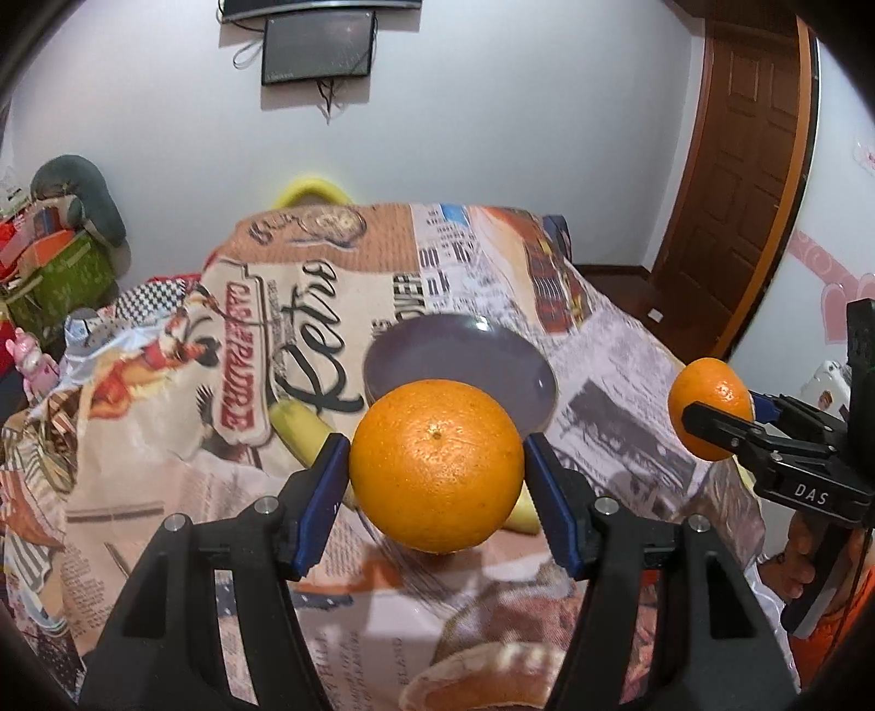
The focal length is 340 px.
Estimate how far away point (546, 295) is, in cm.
49.0
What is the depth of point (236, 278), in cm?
41.4
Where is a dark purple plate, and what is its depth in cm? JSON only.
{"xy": [475, 351], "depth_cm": 37.3}
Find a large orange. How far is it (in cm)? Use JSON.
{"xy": [436, 458], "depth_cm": 9.7}
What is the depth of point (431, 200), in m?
1.345
